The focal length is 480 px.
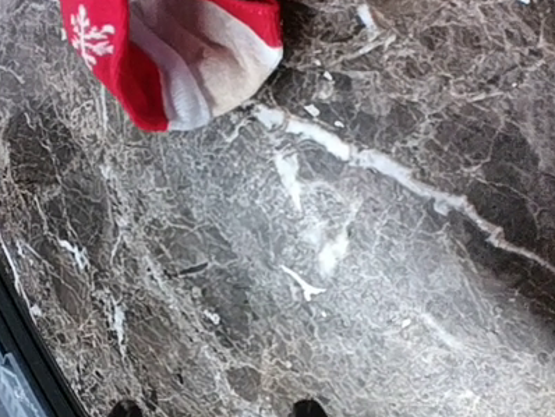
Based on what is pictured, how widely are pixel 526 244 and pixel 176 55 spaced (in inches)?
4.93

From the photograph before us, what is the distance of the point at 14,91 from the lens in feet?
0.851

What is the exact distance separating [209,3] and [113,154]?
87 mm

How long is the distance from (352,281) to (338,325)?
0.64 inches

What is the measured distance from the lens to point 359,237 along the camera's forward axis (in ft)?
0.473

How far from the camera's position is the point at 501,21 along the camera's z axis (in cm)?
11.2

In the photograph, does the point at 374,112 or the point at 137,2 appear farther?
the point at 137,2

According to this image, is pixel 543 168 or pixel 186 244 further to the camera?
pixel 186 244

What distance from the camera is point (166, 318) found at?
0.654 ft

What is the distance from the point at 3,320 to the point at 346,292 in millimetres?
287

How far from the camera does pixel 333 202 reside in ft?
0.485

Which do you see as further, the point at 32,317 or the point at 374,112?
the point at 32,317

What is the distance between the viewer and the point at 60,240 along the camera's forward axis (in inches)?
9.57

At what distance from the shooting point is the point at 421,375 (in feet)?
0.445

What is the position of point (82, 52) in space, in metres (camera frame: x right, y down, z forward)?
(-0.057, -0.049, 0.132)

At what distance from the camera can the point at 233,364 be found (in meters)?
0.179

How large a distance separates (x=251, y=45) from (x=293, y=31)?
0.047ft

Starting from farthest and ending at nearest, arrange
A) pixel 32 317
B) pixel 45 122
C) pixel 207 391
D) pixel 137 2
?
pixel 32 317 → pixel 45 122 → pixel 207 391 → pixel 137 2

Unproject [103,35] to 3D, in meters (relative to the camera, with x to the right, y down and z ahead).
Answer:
(-0.049, -0.051, 0.126)

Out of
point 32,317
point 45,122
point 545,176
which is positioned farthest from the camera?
point 32,317

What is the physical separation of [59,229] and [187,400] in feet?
0.390

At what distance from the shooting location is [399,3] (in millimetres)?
127

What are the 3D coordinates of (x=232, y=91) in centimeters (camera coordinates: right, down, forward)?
(-1.4, -3.8, 15.2)
